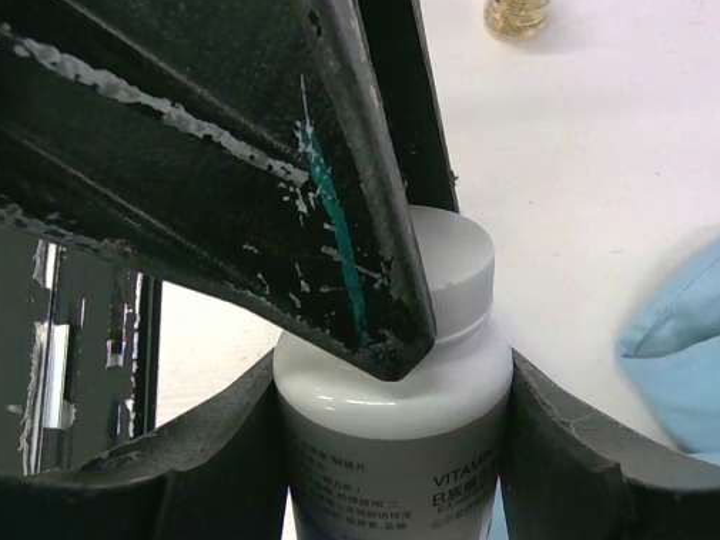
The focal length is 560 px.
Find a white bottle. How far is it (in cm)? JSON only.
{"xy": [392, 460], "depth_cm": 9.9}
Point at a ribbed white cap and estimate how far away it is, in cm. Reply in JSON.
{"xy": [455, 247], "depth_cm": 10.1}
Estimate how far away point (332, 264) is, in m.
0.075
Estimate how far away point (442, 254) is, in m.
0.099
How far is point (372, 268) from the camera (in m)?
0.075
